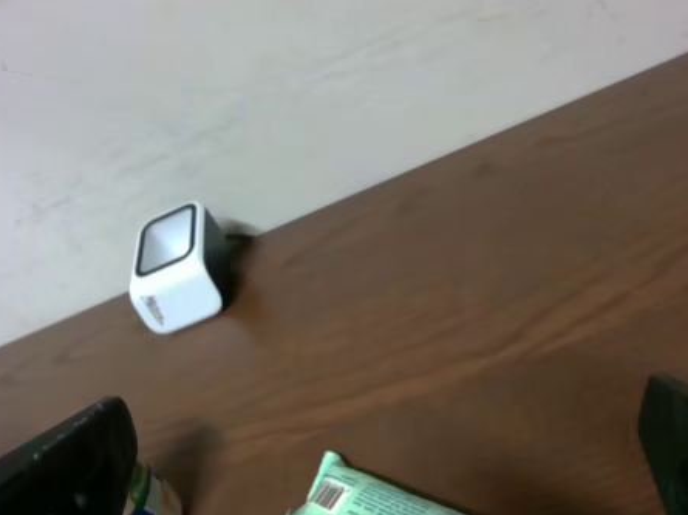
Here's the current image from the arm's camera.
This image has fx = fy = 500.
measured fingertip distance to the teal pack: 18 cm
